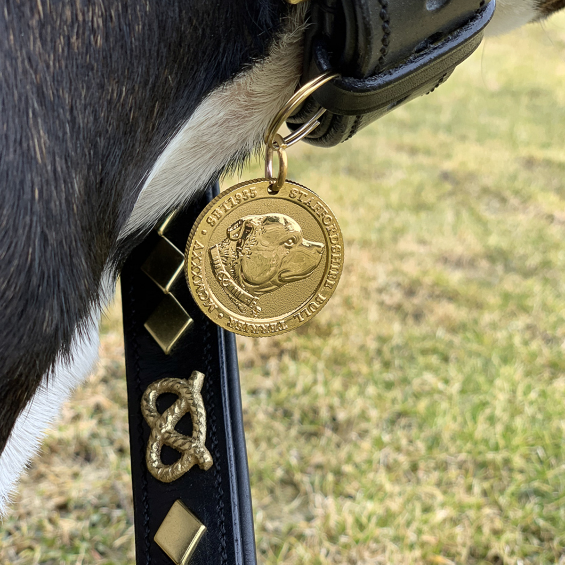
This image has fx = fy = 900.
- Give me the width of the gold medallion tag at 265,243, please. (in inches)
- 1.4 in
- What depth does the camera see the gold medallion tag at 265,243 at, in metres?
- 0.215 m
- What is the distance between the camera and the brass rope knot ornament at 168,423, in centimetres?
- 22.6 cm
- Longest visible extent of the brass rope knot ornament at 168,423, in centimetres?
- 2.5 cm
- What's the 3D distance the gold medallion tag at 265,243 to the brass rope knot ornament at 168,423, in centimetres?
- 5.2 cm
